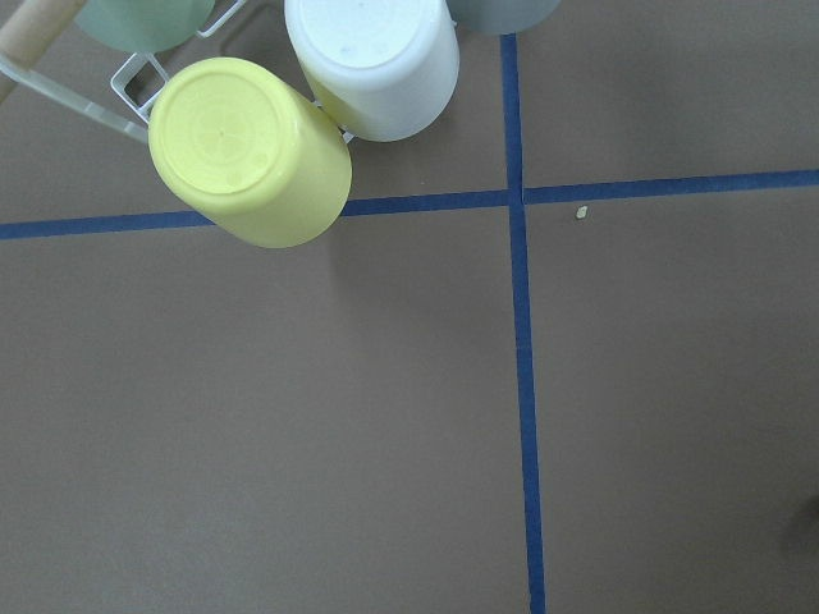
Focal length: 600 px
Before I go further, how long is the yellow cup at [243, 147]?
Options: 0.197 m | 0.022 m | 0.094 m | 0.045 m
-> 0.094 m
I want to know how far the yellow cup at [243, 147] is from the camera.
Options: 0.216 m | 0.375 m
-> 0.216 m
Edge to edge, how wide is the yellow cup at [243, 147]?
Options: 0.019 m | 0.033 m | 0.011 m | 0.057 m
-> 0.057 m
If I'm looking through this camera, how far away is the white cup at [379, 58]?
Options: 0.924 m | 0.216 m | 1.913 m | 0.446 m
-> 0.216 m
